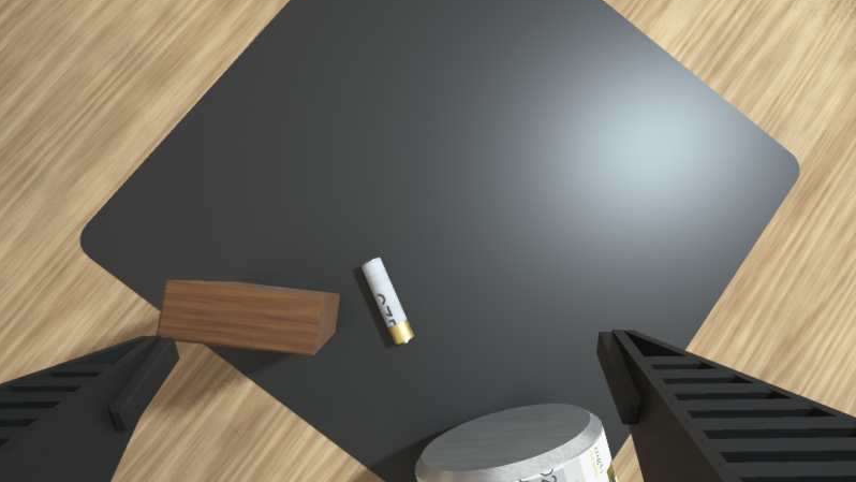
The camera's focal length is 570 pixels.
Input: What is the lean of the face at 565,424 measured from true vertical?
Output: 0°
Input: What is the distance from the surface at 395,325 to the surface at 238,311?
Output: 106 millimetres
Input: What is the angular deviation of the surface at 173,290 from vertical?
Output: 90°
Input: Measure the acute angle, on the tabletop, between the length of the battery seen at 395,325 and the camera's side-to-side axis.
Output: 66°
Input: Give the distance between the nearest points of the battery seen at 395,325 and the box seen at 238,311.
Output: 15 millimetres
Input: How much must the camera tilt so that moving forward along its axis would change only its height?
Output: 7°
